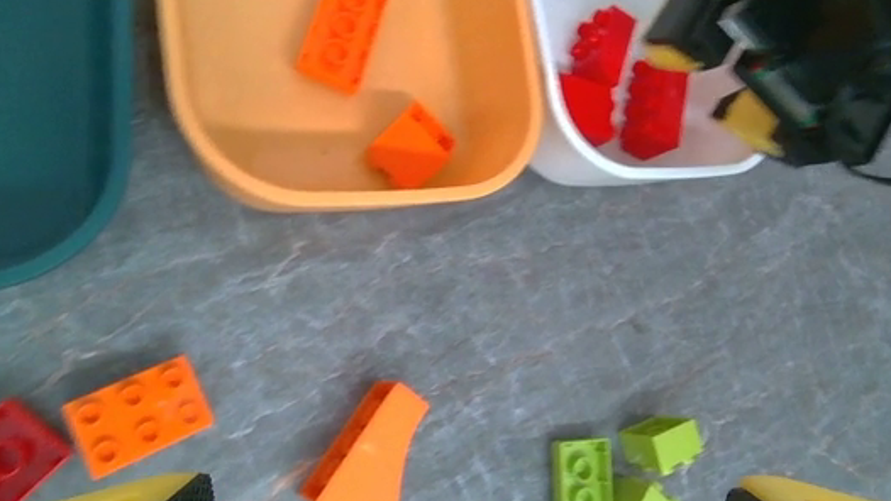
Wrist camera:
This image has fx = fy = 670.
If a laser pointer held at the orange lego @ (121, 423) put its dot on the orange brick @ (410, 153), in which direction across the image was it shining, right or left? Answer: Right
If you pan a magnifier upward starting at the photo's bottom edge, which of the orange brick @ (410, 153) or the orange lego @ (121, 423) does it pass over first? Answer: The orange lego
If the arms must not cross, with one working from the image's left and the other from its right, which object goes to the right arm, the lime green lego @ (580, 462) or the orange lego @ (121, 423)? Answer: The lime green lego
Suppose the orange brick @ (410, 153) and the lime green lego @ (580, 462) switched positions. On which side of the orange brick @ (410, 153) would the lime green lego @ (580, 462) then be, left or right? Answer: Left
